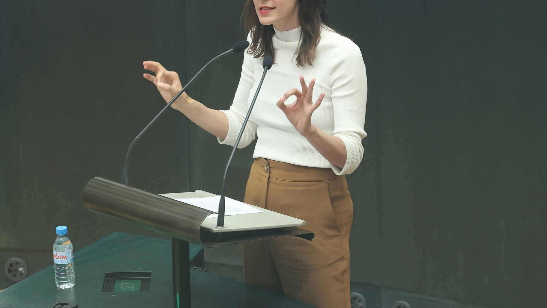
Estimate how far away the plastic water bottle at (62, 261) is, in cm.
968.8
